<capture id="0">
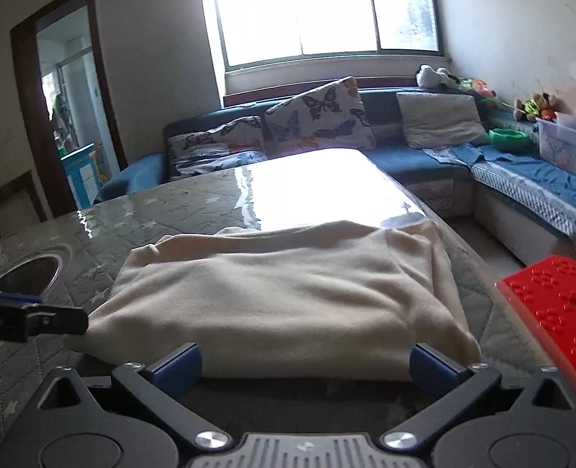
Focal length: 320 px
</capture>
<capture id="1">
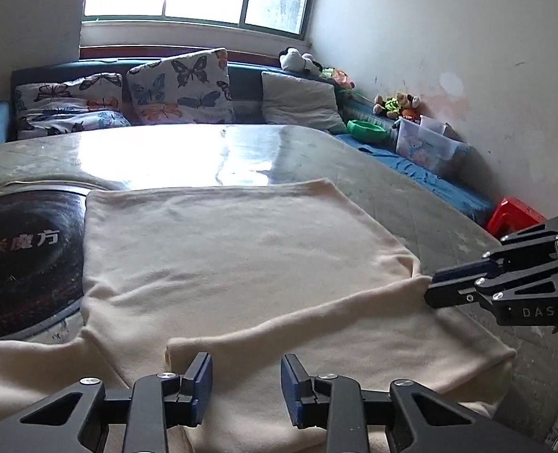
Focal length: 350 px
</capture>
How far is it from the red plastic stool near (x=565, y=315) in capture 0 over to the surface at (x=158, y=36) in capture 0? 2.45 metres.
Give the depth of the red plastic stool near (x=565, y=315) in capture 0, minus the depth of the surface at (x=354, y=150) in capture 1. -0.31 metres.
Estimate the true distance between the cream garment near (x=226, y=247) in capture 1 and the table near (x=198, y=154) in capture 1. 0.26 metres.
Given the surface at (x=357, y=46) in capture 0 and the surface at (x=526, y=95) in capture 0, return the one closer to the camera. The surface at (x=526, y=95) in capture 0.
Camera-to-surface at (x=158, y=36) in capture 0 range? 1.76 metres.
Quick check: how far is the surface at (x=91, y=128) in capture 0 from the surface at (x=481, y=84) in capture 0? 4.58 metres.
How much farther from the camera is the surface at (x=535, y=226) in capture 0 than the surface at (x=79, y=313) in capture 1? 0.84 metres.
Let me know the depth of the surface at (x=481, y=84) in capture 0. 1.95 metres.
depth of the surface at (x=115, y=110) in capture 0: 1.96 metres.
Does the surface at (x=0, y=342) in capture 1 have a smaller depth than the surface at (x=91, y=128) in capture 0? Yes.
